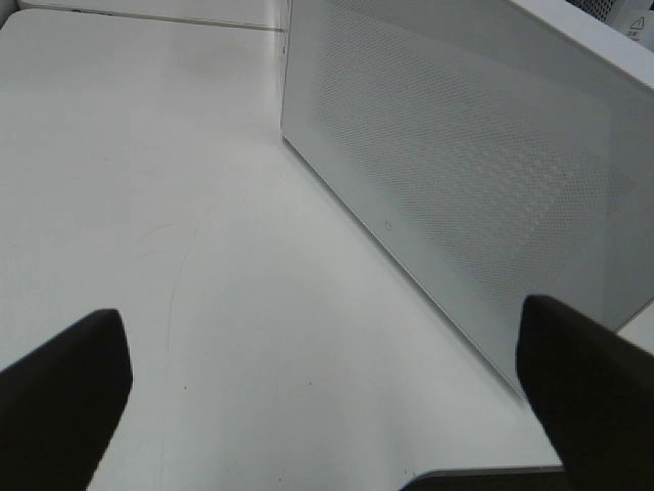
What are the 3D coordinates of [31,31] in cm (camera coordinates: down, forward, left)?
(-24.1, 63.9, 36.9)

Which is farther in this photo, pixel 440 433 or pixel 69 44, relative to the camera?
pixel 69 44

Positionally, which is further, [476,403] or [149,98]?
[149,98]

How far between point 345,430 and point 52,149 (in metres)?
0.388

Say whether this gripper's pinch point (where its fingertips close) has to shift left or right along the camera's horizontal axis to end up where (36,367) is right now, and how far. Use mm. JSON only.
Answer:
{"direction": "left", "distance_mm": 51}

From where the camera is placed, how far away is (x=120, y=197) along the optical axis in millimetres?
472

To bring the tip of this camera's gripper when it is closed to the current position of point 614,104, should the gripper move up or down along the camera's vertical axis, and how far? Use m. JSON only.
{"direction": "up", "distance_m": 0.087}

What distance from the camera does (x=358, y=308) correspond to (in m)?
0.418

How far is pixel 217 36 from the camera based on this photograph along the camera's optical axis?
2.211ft

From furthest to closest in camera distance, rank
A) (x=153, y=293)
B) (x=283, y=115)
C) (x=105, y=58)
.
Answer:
(x=105, y=58)
(x=283, y=115)
(x=153, y=293)

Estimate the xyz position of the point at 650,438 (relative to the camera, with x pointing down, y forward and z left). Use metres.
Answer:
(0.033, 0.078, -0.050)

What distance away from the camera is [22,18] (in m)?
0.657

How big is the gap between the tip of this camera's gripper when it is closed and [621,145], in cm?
20.1

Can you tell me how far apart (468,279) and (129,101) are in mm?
416

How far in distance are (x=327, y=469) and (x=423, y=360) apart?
0.110 m

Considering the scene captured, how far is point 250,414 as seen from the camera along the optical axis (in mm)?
352

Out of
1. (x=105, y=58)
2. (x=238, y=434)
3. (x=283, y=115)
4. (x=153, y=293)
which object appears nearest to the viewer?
(x=238, y=434)

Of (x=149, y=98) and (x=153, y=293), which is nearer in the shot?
(x=153, y=293)

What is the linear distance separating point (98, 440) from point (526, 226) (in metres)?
0.270

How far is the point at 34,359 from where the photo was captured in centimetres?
9.3

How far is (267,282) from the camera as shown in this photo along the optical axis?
16.77 inches

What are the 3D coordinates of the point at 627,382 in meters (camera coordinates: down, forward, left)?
(0.026, 0.083, -0.050)

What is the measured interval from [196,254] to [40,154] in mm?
201

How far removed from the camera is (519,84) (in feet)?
0.914

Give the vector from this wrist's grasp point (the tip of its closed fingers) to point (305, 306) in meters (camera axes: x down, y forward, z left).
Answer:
(0.037, 0.294, 0.016)

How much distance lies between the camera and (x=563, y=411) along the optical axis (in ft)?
0.341

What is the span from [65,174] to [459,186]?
1.202 ft
